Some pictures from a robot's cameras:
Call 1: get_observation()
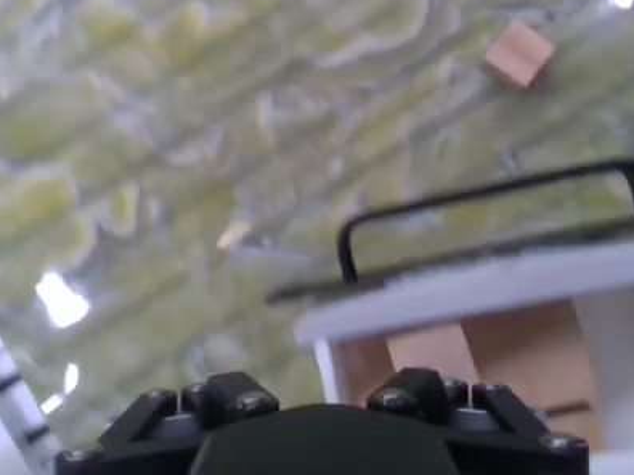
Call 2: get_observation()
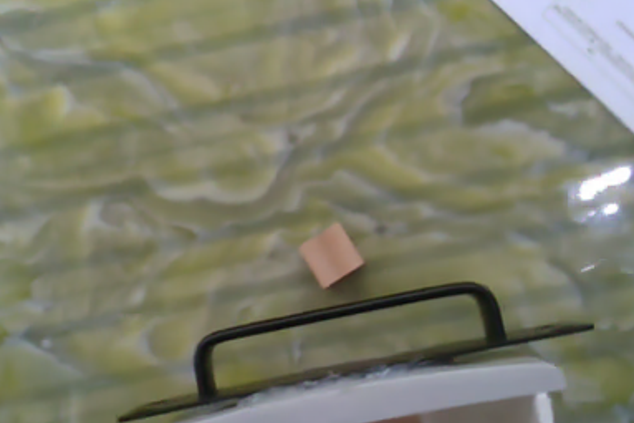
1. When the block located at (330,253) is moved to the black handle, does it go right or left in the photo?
right
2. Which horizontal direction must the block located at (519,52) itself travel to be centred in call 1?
left
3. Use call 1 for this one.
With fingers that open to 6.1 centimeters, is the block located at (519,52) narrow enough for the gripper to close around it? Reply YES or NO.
YES
